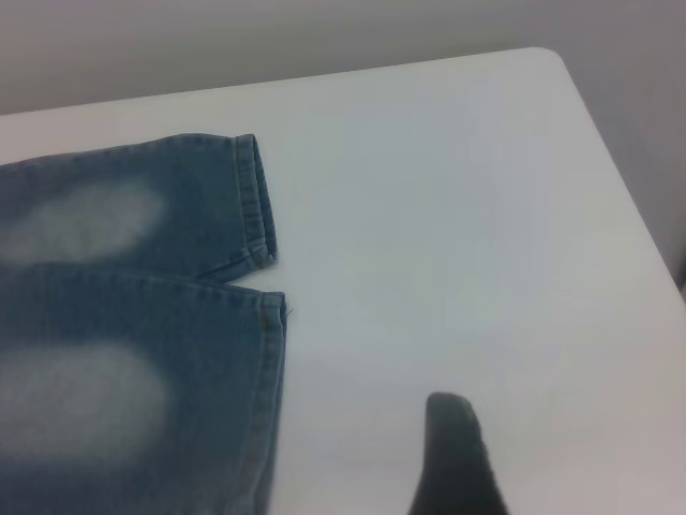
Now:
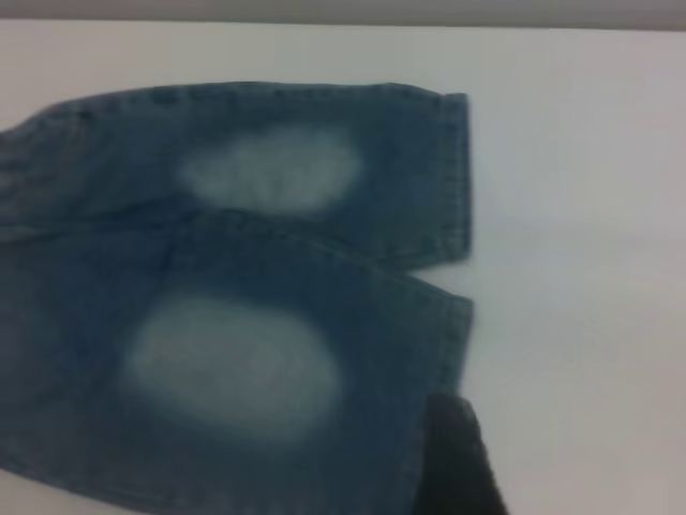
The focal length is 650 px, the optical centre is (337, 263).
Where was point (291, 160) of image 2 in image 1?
[95, 212]
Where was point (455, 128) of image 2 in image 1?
[246, 161]
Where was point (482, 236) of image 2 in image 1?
[285, 242]
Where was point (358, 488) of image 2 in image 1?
[199, 482]
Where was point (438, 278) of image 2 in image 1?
[252, 282]
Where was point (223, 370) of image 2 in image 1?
[46, 410]
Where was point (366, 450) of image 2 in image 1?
[202, 445]
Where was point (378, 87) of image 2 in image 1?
[172, 139]
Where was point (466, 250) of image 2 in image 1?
[273, 255]
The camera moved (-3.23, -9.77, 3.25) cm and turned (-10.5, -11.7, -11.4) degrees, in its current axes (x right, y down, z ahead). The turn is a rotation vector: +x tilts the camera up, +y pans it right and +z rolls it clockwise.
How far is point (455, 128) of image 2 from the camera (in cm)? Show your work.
Match in image 1: (246, 161)
Lens distortion: small
With the camera's turn undone = (246, 161) rotated by (10.5, 11.7, 11.4) degrees = (413, 31)
Parallax in y = 31 - 128 = -97 px
Pixels from centre = 31 - 263 = -232 px
Depth = (focal length · move down - pixels from centre · move ahead) / parallax = (650 · (-9.77) - (-232) · 3.25) / (-97) = (-6350.5 - (-754)) / (-97) = -5596.5 / (-97) = 57.7 cm
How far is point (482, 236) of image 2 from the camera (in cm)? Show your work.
Match in image 1: (285, 242)
Lens distortion: small
With the camera's turn undone = (285, 242) rotated by (10.5, 11.7, 11.4) degrees = (436, 124)
Parallax in y = 124 - 236 = -112 px
Pixels from centre = 124 - 263 = -139 px
Depth = (focal length · move down - pixels from centre · move ahead) / parallax = (650 · (-9.77) - (-139) · 3.25) / (-112) = (-6350.5 - (-451.75)) / (-112) = -5898.75 / (-112) = 52.7 cm
